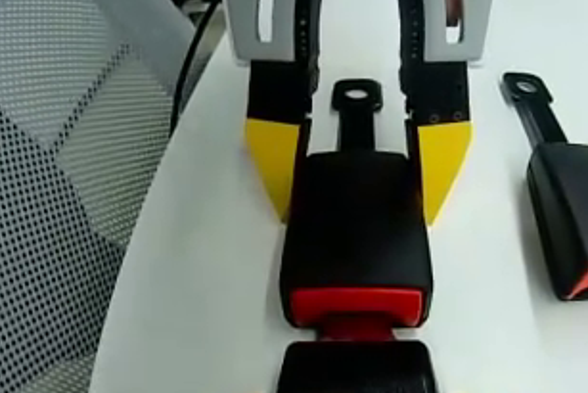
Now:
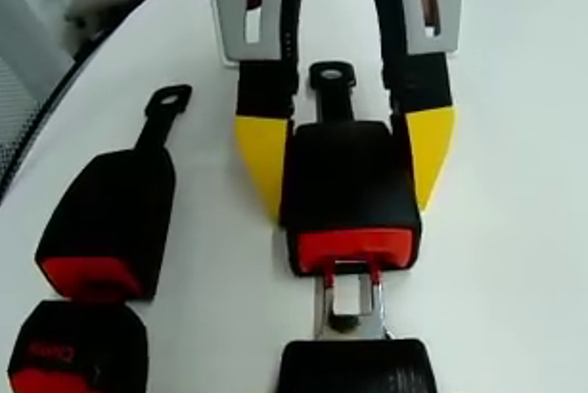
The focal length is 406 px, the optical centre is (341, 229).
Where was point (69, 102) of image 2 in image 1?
[211, 86]
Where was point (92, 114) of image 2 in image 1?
hidden
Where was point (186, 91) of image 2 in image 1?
[371, 86]
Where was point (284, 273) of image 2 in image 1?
[540, 294]
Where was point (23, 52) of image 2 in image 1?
[148, 25]
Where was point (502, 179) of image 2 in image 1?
out of view
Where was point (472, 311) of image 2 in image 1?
out of view
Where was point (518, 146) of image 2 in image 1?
out of view
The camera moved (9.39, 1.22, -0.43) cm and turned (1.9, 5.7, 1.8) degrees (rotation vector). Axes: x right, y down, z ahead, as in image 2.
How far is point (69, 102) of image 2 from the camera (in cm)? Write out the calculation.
In image 1: (211, 86)
Lens distortion: too large to triangulate
Estimated depth ≈ 25.3 cm
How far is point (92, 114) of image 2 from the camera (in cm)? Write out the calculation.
In image 1: hidden, so can't triangulate
Estimated depth ≈ 24.2 cm
